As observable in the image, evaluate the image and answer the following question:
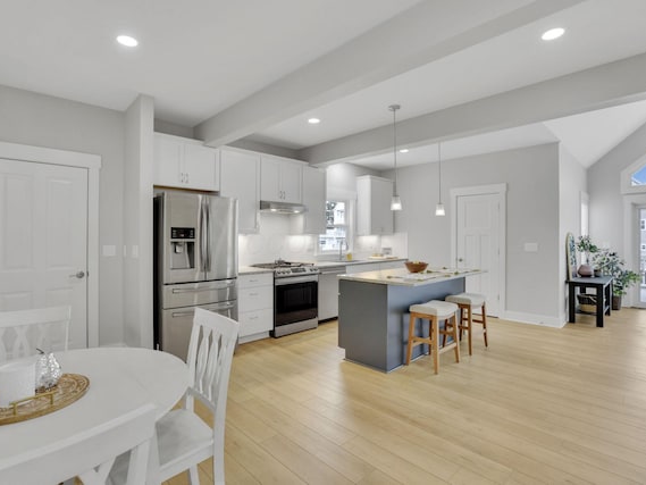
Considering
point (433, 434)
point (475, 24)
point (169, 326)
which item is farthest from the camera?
point (169, 326)

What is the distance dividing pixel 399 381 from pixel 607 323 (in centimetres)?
428

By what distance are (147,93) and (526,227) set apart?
535 centimetres

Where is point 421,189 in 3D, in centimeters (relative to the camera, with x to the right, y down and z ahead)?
(183, -99, 676)

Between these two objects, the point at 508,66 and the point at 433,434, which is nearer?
the point at 433,434

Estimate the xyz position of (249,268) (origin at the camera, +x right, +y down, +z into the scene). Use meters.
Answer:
(-0.99, 0.35, 4.82)

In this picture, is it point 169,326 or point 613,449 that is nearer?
point 613,449

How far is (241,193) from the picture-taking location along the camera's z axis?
463cm

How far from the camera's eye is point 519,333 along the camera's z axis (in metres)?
4.91

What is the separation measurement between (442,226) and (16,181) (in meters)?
5.93

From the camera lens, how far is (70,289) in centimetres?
360

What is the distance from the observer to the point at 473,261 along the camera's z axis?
6123mm

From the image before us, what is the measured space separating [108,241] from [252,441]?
2711 mm

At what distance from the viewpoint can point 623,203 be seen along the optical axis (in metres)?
6.80

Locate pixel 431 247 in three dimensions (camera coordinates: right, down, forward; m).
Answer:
(1.99, 0.08, 6.65)

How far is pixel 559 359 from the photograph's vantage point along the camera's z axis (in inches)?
153

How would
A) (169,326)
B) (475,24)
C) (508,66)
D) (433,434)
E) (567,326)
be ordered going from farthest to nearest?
(567,326) → (169,326) → (508,66) → (433,434) → (475,24)

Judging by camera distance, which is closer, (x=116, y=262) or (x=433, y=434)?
(x=433, y=434)

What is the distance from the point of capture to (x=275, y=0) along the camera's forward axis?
2.14 meters

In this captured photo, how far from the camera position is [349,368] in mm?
3627

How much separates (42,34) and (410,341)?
3899 millimetres

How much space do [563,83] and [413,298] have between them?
236cm

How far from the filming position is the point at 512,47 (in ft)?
8.74
